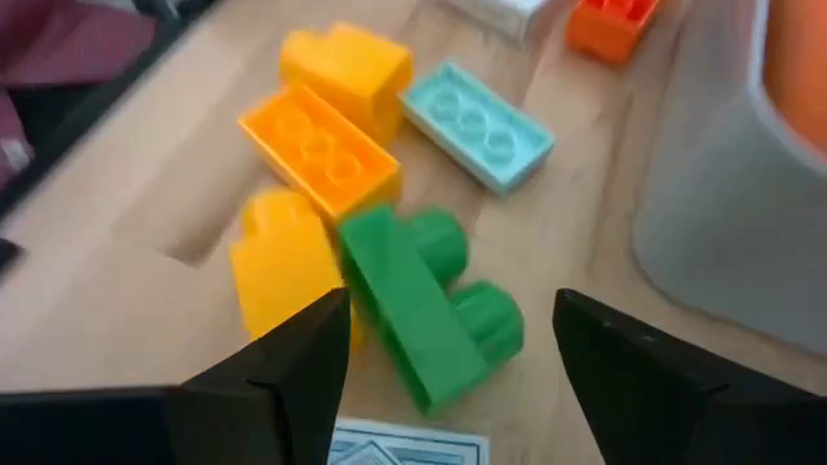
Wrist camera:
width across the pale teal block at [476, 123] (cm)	3
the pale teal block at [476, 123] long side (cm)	6
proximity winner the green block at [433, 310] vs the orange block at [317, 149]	green block
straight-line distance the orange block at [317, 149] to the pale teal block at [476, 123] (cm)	7
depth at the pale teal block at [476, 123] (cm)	17
